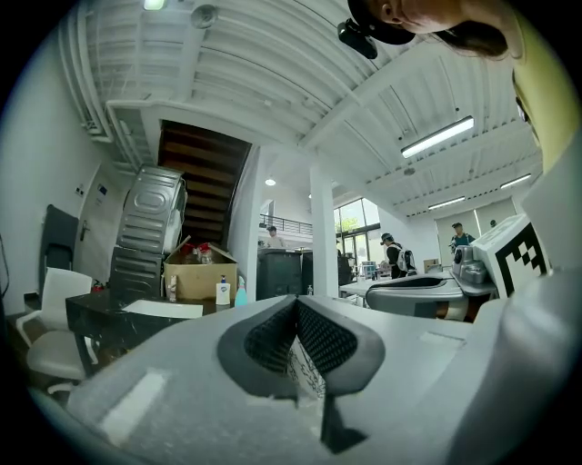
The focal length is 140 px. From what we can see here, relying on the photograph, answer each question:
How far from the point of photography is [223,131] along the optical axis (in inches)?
53.25

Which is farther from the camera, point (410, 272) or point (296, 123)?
point (410, 272)

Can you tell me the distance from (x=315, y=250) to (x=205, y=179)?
2016 millimetres

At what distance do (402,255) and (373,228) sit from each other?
3.818 meters

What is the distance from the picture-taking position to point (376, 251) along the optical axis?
5676mm

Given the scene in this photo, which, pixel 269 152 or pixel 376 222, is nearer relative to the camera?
pixel 269 152

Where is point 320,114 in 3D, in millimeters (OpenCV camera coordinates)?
(351, -1455, 1406)

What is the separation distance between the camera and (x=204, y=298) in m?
0.841

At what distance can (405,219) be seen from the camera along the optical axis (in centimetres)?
476.3

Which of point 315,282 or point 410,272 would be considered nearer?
point 315,282

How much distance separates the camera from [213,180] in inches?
77.34

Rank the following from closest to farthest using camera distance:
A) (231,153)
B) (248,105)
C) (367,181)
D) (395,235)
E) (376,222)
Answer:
(248,105)
(231,153)
(367,181)
(395,235)
(376,222)

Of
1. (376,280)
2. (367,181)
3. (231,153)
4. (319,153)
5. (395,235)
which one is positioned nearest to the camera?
(231,153)

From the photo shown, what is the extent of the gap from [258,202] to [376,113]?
73.53 inches

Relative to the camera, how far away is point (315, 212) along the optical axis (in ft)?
6.065

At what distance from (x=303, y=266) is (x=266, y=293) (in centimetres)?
71.8

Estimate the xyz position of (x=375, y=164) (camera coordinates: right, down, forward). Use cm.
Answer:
(156.2, -124.7, 223.0)

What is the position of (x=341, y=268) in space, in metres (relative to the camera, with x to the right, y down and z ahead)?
(0.897, 0.700, 2.394)

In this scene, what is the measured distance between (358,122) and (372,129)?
251 mm

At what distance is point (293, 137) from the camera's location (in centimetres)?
170.4

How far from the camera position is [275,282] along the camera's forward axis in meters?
1.492

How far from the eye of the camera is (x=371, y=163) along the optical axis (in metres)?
2.217

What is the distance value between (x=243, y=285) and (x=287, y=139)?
1.789 metres
